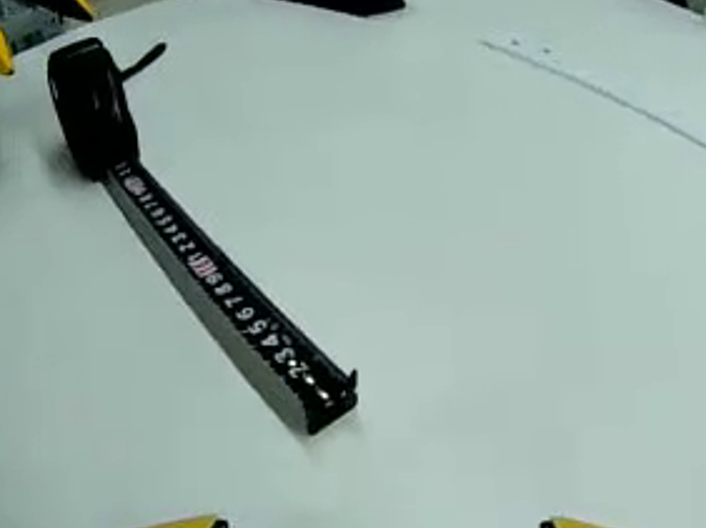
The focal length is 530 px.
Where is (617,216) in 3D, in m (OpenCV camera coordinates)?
(0.158, -0.029, 0.291)

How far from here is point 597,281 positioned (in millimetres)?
254

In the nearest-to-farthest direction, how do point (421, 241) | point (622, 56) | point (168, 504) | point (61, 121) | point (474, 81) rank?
point (168, 504)
point (421, 241)
point (61, 121)
point (474, 81)
point (622, 56)

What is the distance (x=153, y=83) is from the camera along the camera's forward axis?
42.0 cm

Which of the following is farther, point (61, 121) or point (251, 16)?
point (251, 16)

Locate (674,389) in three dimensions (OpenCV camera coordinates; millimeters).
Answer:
(147, 58, 207)

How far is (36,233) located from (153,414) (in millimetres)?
161

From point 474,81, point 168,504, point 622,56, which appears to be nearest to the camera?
point 168,504

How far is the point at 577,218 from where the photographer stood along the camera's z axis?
0.29 meters

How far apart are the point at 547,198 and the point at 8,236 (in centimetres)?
33.5

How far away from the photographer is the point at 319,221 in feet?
0.94

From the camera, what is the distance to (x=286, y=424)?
203 mm

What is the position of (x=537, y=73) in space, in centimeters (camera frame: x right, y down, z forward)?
(16.0, -16.7, 42.5)

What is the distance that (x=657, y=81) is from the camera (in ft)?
1.43

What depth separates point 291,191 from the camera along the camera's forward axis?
30.6 cm

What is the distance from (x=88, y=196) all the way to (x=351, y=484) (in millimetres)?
246

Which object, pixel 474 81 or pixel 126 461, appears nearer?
pixel 126 461

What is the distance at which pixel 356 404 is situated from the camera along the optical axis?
0.683ft

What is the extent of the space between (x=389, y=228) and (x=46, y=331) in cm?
18.8

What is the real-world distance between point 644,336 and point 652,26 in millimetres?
547

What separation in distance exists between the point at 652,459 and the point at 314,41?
437 millimetres

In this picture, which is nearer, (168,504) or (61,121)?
(168,504)

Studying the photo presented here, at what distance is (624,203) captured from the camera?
0.981 ft
